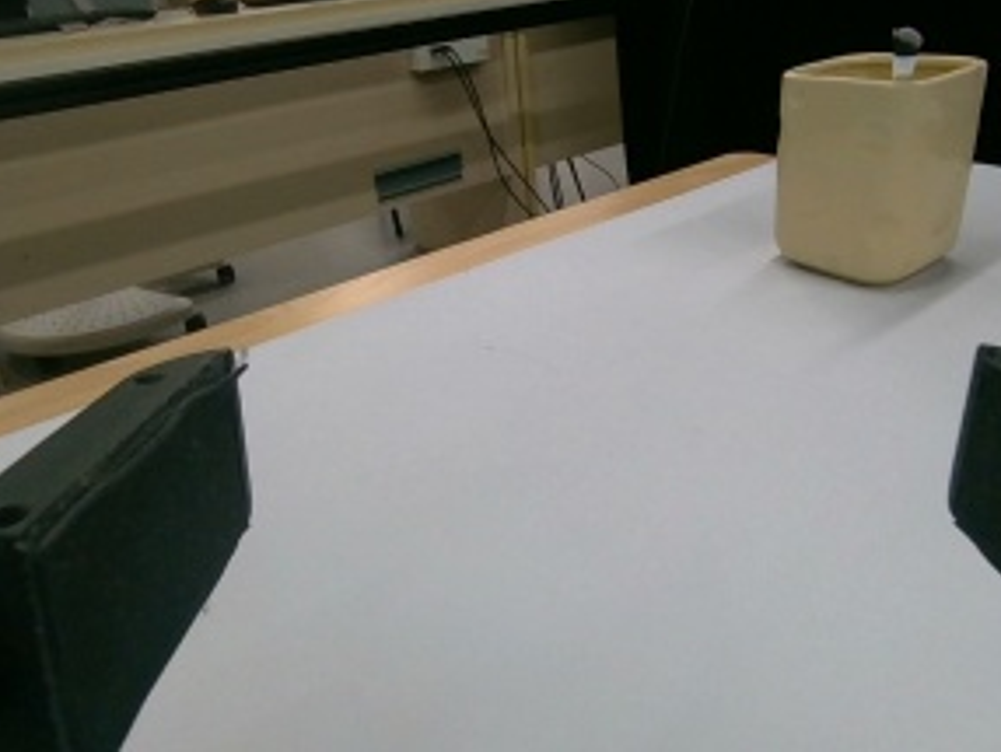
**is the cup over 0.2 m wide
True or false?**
false

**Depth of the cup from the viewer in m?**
0.374 m

